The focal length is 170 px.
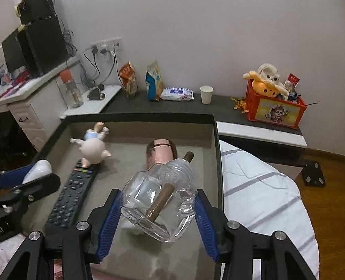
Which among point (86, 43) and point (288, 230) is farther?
point (86, 43)

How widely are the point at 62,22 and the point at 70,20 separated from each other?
0.08 metres

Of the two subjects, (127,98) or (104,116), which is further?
(127,98)

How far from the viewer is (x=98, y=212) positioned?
0.265 feet

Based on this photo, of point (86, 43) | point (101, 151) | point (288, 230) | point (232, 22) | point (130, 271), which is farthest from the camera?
point (86, 43)

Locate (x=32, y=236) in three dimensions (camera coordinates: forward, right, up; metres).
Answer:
(0.050, -0.066, -0.046)

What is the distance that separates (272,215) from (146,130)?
0.24 m

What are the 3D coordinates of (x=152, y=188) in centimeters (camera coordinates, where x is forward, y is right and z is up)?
(11.2, -1.3, -3.3)

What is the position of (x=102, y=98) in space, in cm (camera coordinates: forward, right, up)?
(98.7, -43.7, 27.2)

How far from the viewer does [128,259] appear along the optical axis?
15.6 cm

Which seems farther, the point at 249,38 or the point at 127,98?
the point at 127,98

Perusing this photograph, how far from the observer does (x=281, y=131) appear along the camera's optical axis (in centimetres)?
76.9

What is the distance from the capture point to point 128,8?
2.442ft

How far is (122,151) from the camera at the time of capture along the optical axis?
0.927ft

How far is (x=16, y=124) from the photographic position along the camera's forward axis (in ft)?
3.74

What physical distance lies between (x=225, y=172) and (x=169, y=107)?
74.4 cm

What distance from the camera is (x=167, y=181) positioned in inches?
4.55

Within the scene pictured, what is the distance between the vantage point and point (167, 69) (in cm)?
99.4

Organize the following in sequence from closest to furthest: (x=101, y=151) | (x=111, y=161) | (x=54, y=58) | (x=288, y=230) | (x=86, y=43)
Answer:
(x=288, y=230), (x=101, y=151), (x=111, y=161), (x=54, y=58), (x=86, y=43)

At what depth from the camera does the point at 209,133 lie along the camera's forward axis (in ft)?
0.89

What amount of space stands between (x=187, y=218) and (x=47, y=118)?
1055 millimetres

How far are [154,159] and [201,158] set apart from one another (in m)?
0.09

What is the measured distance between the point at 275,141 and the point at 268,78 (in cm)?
30.2
